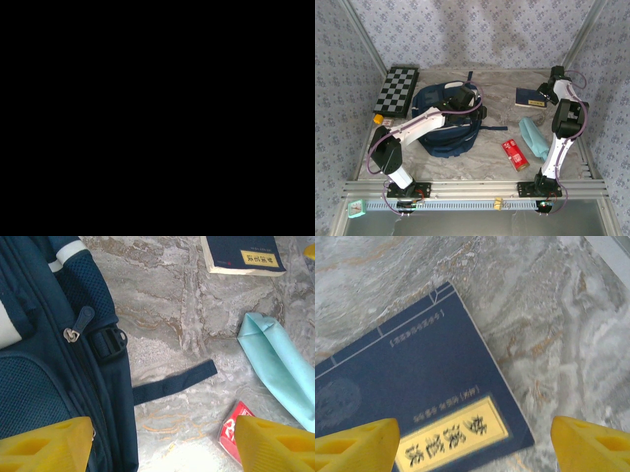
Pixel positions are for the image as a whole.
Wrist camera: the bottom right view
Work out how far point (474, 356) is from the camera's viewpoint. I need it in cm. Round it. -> It's roughly 14 cm from the lens.
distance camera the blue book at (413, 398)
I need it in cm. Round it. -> Roughly 15 cm.
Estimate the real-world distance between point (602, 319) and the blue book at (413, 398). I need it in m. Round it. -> ~0.15 m
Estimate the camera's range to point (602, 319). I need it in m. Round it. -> Roughly 0.13 m.
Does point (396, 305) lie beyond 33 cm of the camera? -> No.
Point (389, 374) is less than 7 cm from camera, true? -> No.
